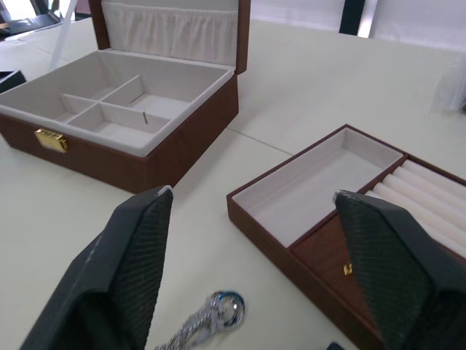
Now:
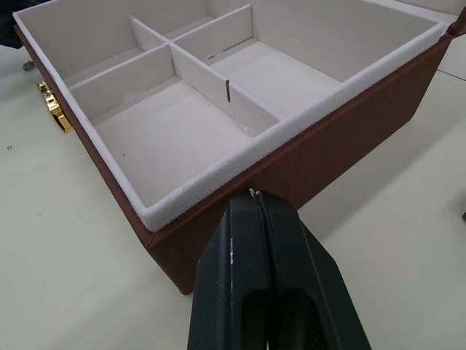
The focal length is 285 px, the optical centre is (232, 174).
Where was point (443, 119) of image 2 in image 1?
[229, 160]
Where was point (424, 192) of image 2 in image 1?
[209, 203]
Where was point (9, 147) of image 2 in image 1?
out of view
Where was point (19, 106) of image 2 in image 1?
out of view
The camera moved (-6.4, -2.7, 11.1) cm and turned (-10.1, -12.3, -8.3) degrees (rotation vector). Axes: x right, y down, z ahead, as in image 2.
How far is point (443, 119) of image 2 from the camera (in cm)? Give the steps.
Same point in image 1: (229, 160)
Lens distortion: too large to triangulate
Depth ~ 17.0 cm
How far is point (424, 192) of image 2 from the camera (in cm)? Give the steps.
Same point in image 1: (209, 203)
Lens distortion: small
Corrected for the turn = (209, 203) rotated by (10.1, 12.3, 8.3) degrees = (270, 153)
Parallax in x = 270 - 424 = -154 px
Pixels from centre = 270 - 232 = 38 px
Depth = (focal length * move right - pixels from centre * move ahead) / parallax = (285 * (-6.4) - 38 * 11.1) / (-154) = (-1824 - 421.8) / (-154) = -2245.8 / (-154) = 14.6 cm
